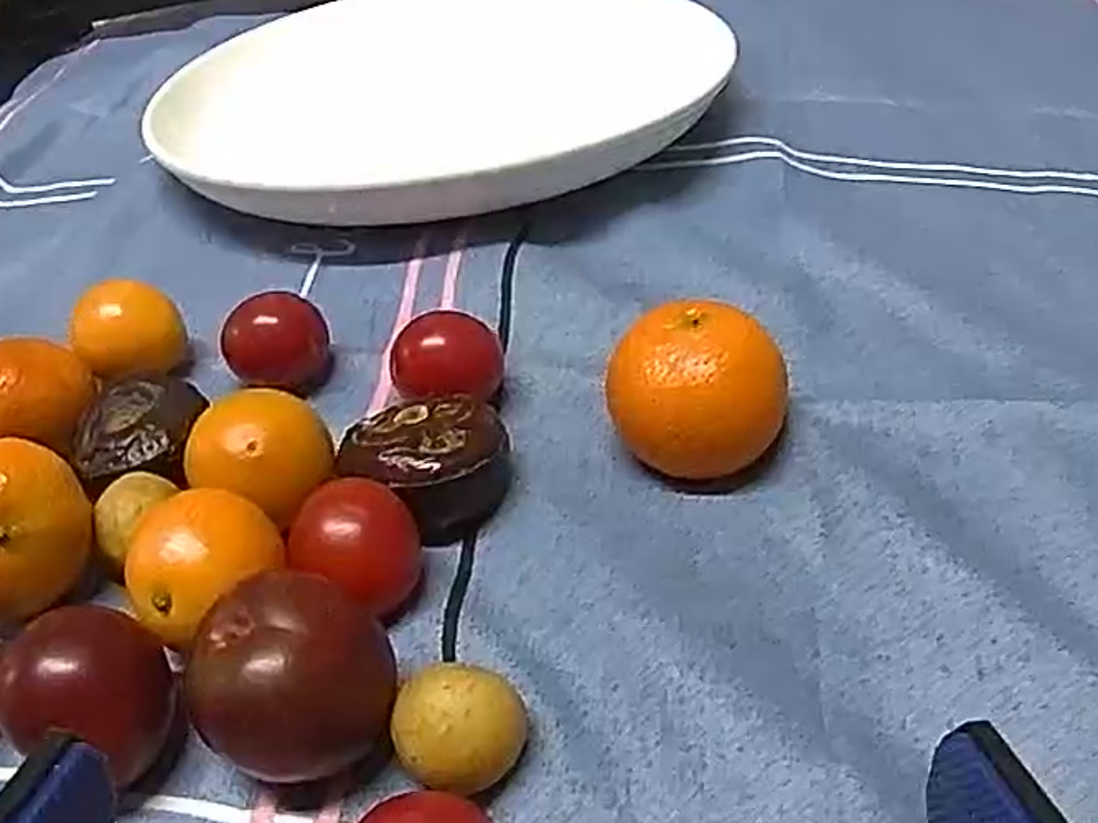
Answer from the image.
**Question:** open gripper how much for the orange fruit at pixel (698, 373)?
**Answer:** 44 millimetres

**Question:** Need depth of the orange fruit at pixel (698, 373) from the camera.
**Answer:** 234 millimetres

